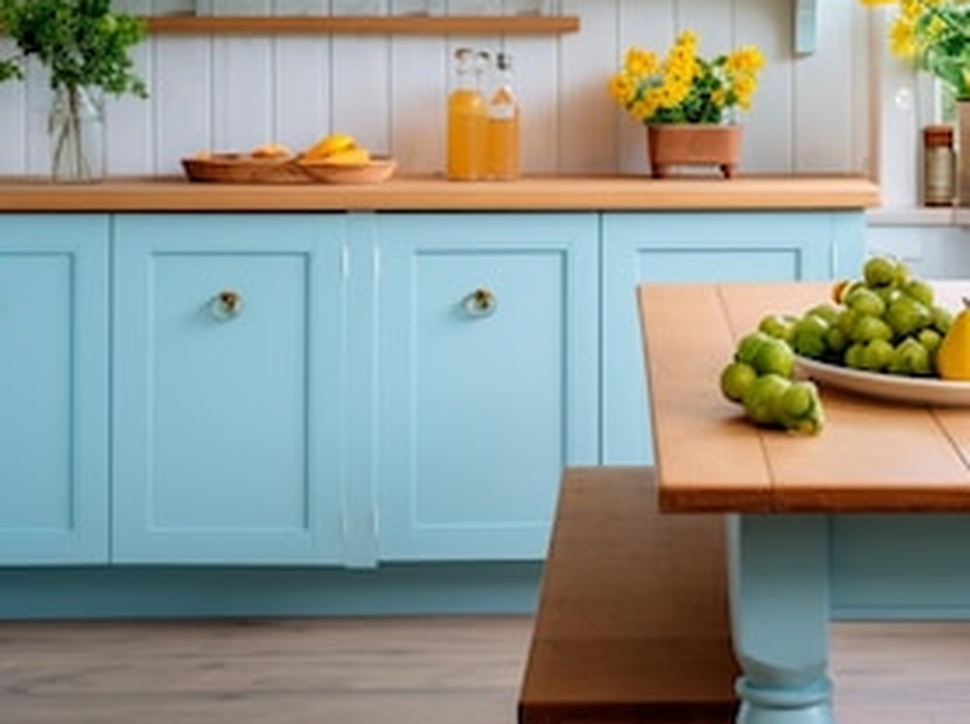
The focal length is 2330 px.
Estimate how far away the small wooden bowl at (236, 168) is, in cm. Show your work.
Endpoints: (182, 168), (299, 168)
Physical span ≈ 23.1 cm
Span in the image = 299 - 182 = 117 px
Depth = focal length × physical span / span in the image = 2330 × 23.1 / 117 = 460.0 cm
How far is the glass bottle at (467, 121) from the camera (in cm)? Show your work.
Endpoints: (464, 46), (464, 180)
Physical span ≈ 27.3 cm
Span in the image = 180 - 46 = 134 px
Depth = focal length × physical span / span in the image = 2330 × 27.3 / 134 = 474.7 cm
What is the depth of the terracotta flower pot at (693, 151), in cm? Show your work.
Endpoints: (646, 150), (740, 150)
Physical span ≈ 19.0 cm
Span in the image = 740 - 646 = 94 px
Depth = focal length × physical span / span in the image = 2330 × 19.0 / 94 = 471.0 cm
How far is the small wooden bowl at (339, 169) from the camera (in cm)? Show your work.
Endpoints: (300, 170), (396, 169)
Physical span ≈ 18.5 cm
Span in the image = √((396 - 300)² + (170 - 169)²) = 96 px
Depth = focal length × physical span / span in the image = 2330 × 18.5 / 96 = 449.0 cm
